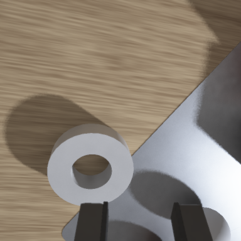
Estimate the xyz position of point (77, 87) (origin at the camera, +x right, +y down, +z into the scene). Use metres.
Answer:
(-0.033, -0.025, 0.170)

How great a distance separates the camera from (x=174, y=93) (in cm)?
18.2

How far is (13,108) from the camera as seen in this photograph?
16.9cm

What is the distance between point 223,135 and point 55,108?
0.487ft

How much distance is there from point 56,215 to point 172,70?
0.546 feet

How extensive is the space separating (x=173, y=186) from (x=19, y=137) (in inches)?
5.74

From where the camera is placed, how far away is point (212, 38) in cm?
17.1

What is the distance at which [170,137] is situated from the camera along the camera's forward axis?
7.71 inches

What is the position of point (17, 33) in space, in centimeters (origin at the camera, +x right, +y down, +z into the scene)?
(-6.9, -5.9, 15.1)

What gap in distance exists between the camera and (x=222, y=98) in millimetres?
189

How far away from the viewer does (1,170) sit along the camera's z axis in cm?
18.6

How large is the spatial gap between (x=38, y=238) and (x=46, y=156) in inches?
3.57

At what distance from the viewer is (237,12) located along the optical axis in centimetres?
16.6

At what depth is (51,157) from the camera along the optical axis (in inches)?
6.54

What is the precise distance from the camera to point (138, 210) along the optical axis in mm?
220

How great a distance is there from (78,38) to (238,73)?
0.427ft

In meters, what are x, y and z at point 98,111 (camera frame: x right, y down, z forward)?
(-0.018, -0.007, 0.179)
